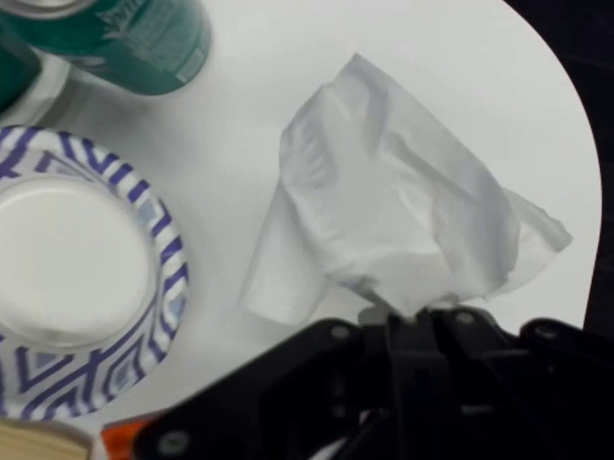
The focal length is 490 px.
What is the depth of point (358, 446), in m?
0.087
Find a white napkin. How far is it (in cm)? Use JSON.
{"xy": [395, 222], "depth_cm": 14.1}
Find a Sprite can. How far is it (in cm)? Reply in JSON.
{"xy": [135, 41], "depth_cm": 17.6}
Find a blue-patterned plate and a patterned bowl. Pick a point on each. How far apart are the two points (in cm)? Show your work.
Blue-patterned plate: pixel (22, 379), depth ≈ 25.9 cm
Patterned bowl: pixel (37, 269), depth ≈ 27.4 cm
Offset across the image ≈ 5.8 cm
Depth offset = 27.4 − 25.9 = 1.5 cm
Straight-line distance = √(offset across the image² + depth offset²) = √(5.8² + 1.5²) = 6.0 cm
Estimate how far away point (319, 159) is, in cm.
14.5
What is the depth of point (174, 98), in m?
0.269
